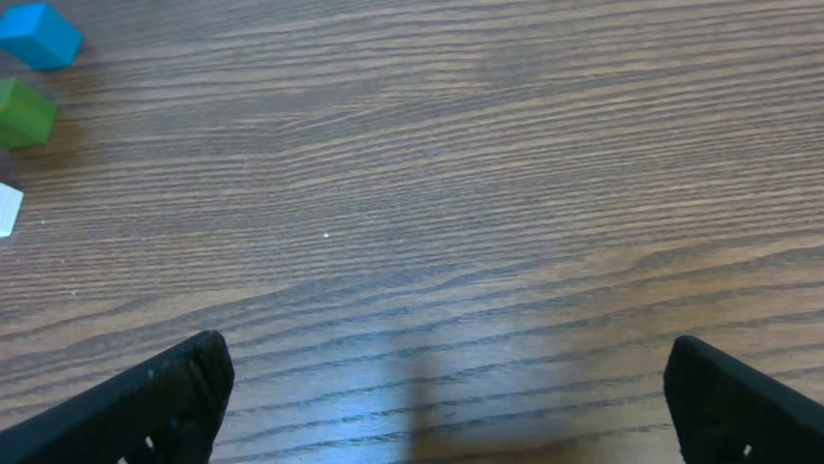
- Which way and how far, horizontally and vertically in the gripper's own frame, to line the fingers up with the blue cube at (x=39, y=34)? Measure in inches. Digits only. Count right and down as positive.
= -9.8, -1.6
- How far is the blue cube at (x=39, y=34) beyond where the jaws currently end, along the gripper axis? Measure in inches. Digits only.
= 8.5
